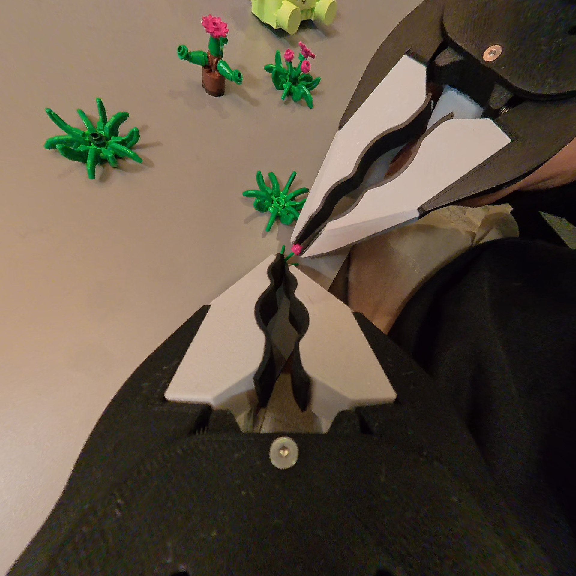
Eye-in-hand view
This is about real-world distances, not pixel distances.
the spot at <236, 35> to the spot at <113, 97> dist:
0.120 meters
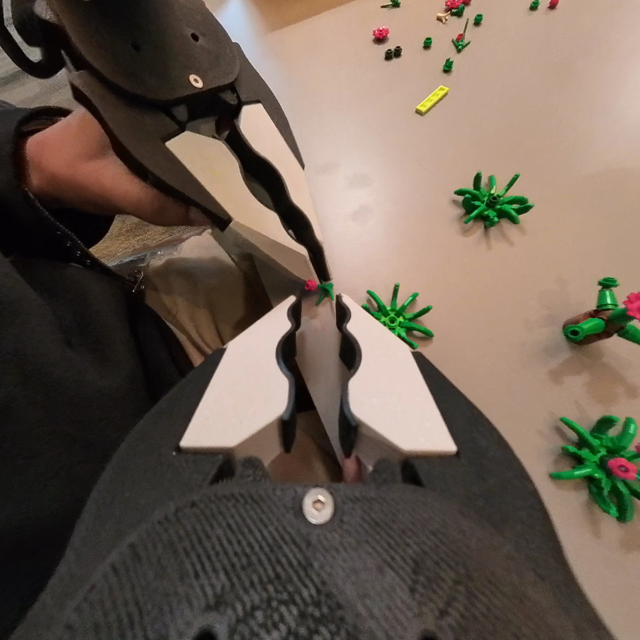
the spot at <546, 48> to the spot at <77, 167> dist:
0.362 meters
